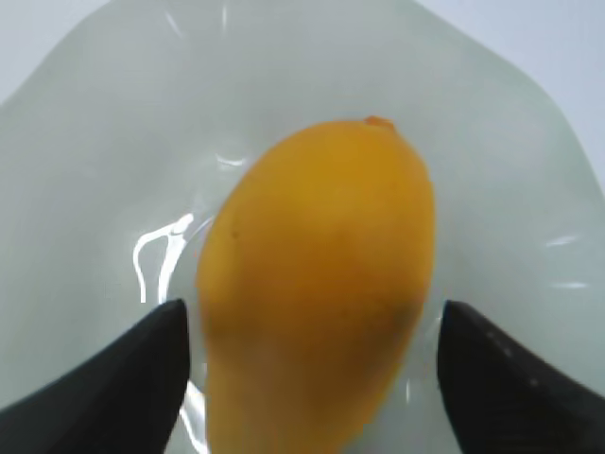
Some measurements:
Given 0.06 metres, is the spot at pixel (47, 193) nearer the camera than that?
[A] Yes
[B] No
[B]
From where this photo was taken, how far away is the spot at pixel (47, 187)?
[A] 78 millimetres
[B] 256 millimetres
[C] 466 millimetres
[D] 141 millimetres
[D]
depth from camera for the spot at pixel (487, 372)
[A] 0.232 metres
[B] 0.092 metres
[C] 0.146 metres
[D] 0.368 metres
[B]
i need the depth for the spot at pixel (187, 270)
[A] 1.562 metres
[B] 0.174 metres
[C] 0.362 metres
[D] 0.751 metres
[B]
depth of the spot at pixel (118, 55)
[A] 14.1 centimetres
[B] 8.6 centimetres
[A]
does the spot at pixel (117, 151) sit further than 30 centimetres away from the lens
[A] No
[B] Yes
[A]
